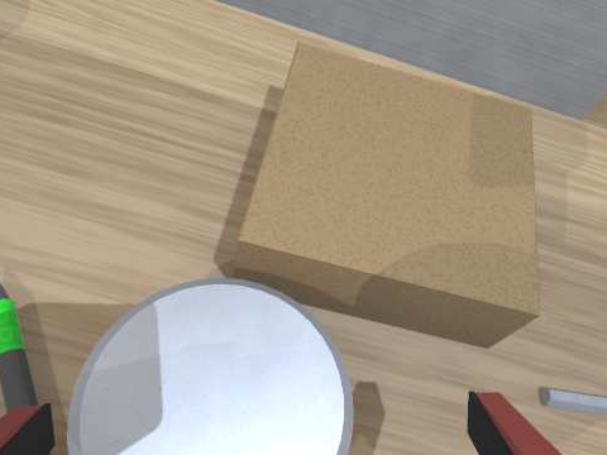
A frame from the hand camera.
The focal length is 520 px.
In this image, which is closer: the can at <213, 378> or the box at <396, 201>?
the can
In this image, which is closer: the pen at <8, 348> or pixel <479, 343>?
the pen at <8, 348>
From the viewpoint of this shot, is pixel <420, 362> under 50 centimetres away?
yes
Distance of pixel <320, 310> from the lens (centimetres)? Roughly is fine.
about 22 centimetres
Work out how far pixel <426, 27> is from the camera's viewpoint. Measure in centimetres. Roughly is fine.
about 61 centimetres
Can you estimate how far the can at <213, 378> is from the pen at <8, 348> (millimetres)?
about 75 millimetres
